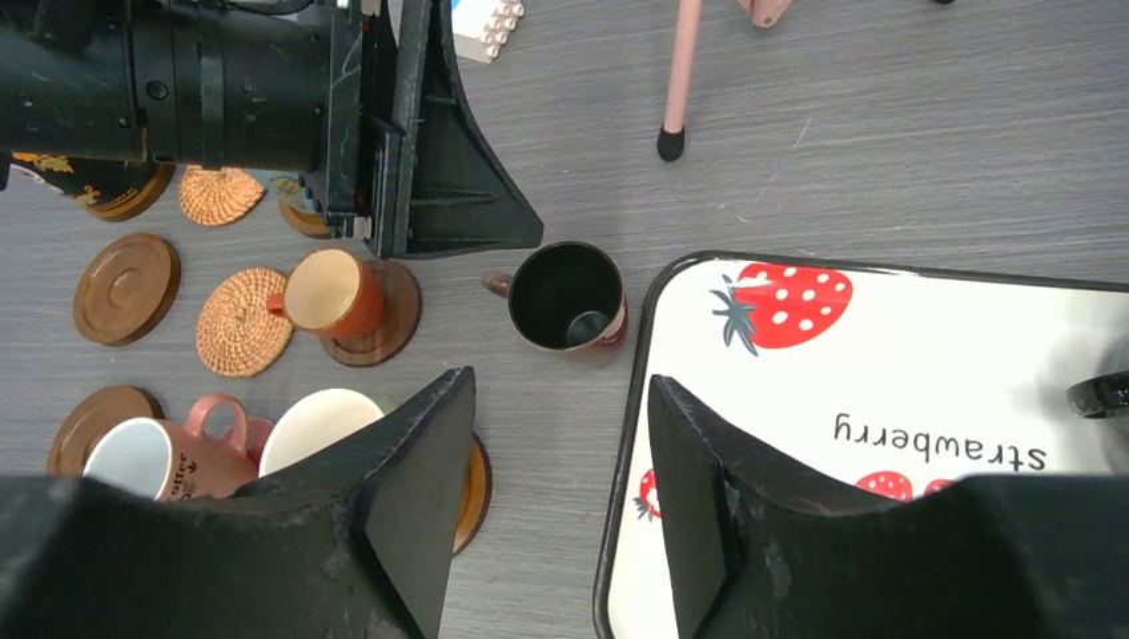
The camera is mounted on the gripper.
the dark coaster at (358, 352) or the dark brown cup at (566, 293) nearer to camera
The dark brown cup
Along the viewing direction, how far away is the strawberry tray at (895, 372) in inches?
13.7 inches
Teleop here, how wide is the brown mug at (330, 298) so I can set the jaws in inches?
2.8 inches
